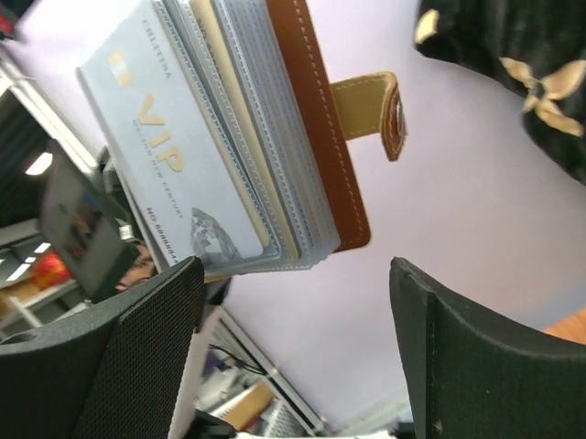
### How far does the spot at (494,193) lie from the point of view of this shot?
around 597 mm

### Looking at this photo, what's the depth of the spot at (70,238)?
around 699 mm

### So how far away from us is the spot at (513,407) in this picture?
around 59 mm

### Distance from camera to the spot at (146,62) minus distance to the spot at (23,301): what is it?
around -3675 mm

